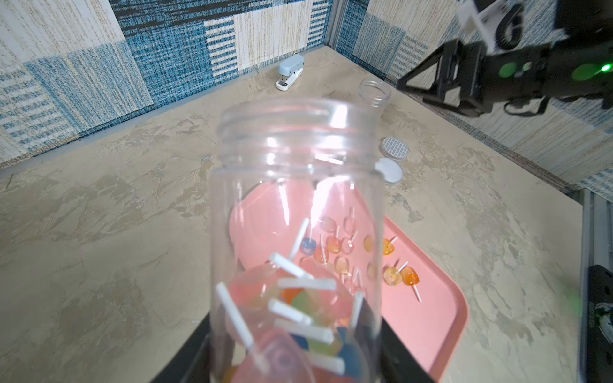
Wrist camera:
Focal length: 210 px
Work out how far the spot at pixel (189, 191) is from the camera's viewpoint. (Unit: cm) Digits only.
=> 33.1
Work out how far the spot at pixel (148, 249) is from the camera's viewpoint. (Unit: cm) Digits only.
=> 27.8
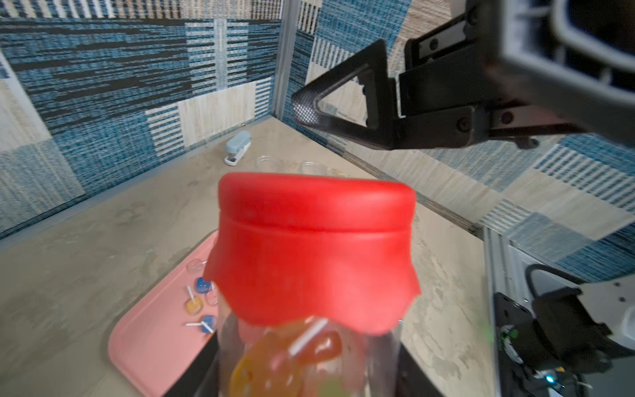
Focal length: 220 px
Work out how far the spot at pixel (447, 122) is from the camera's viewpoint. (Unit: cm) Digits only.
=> 12.4
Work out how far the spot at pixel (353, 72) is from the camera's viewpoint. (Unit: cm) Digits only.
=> 12.8
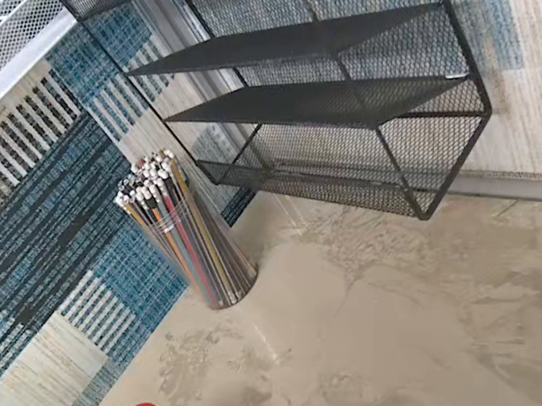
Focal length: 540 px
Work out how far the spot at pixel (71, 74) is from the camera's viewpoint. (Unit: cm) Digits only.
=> 70.4
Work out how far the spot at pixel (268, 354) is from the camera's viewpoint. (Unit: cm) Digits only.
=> 58.9
